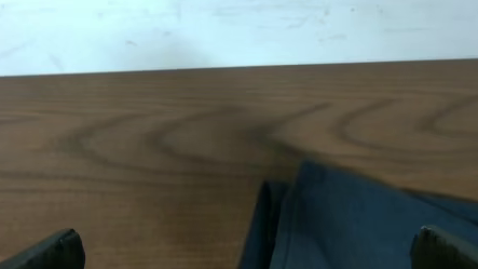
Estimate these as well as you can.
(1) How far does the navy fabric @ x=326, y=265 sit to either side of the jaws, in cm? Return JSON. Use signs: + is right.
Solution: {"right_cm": 6.9}
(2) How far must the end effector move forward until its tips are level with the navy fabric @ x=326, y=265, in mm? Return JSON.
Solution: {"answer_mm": 151}
